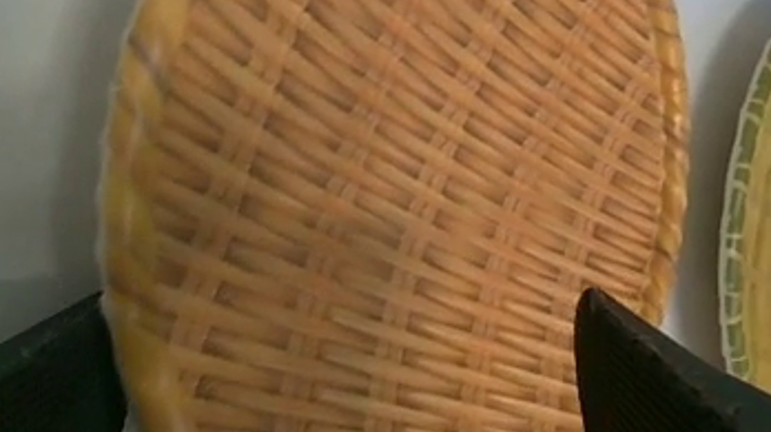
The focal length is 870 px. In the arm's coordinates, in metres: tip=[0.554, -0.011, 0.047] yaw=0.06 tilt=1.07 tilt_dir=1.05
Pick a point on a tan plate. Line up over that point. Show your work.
Tan plate: pixel (397, 165)
Going straight down, the gripper lands at: (295, 292)
Gap right in the picture ≈ 0.026 m
Gap up in the picture ≈ 0.023 m
Picture right, in the arm's axes = (cos(yaw), sin(yaw)) = (cos(0.06), sin(0.06)) = (0.998, 0.060)
Picture up, in the arm's axes = (-sin(yaw), cos(yaw)) = (-0.060, 0.998)
Move = gap right × picture right + gap up × picture up = 0.026 × (0.998, 0.060) + 0.023 × (-0.060, 0.998) = (0.025, 0.025) m
New position = tip + move = (0.554, -0.011) + (0.025, 0.025) = (0.579, 0.014) m
Length of the move = √(0.025² + 0.025²) = 0.035 m
Lined up to begin with (within 0.02 m)? 0.035 ≥ 0.02, so no
